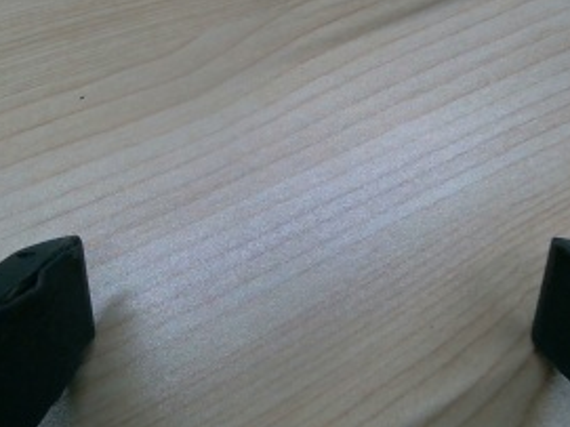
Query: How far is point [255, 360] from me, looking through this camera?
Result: approximately 0.093m
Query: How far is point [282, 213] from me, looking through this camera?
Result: approximately 0.110m
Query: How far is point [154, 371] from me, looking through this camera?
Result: approximately 0.092m
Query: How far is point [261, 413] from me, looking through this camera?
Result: approximately 0.089m
